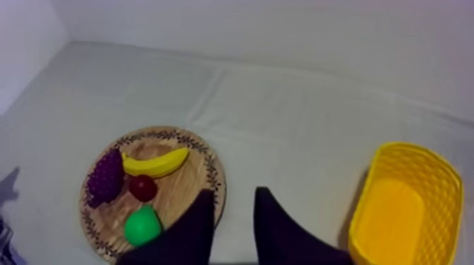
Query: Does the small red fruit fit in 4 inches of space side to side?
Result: Yes
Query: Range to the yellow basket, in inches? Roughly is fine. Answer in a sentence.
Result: From the look of it, the yellow basket is 16 inches from the camera.
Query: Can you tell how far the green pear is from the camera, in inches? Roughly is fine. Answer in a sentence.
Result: The image puts the green pear at a depth of 15 inches.
